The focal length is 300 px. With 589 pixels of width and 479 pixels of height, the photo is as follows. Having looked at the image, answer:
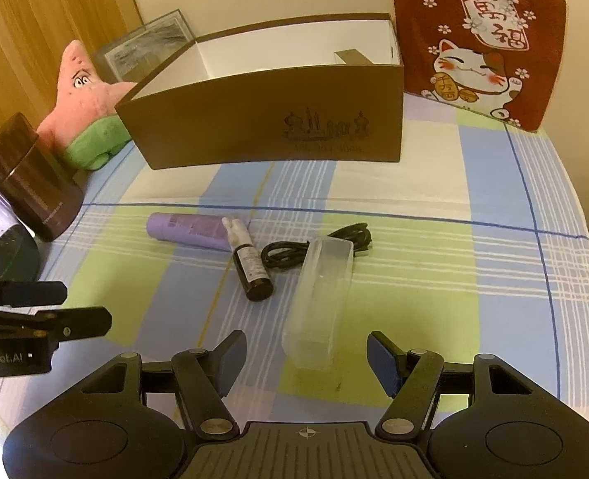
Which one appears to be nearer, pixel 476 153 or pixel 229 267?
pixel 229 267

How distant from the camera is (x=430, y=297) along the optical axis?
0.753ft

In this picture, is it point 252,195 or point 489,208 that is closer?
point 489,208

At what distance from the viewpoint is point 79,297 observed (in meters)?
0.300

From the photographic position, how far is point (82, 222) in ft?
1.268

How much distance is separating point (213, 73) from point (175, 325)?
1.559ft

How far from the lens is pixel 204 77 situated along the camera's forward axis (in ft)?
1.675

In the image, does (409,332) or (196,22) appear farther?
(196,22)

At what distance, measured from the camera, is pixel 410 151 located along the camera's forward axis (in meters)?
0.336

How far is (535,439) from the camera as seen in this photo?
0.039 m

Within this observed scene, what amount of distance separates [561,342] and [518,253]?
0.093 m

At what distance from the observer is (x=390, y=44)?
406 millimetres

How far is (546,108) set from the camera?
0.283 metres

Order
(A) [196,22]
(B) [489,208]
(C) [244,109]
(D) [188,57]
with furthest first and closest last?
(A) [196,22], (D) [188,57], (C) [244,109], (B) [489,208]

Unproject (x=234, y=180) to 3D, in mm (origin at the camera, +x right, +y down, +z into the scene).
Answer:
(-72, -71, 359)

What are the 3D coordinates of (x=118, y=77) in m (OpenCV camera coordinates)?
(-0.371, -0.347, 0.508)

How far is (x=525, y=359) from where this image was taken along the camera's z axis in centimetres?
17.7

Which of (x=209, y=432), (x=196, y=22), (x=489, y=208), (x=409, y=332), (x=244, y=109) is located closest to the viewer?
(x=209, y=432)

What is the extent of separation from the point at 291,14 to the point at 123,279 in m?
0.591

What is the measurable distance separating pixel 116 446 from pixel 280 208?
0.932ft

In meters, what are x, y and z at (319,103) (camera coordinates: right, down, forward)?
(0.024, -0.135, 0.285)

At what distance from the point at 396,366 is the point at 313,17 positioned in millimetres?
504

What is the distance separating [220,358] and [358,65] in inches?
10.10
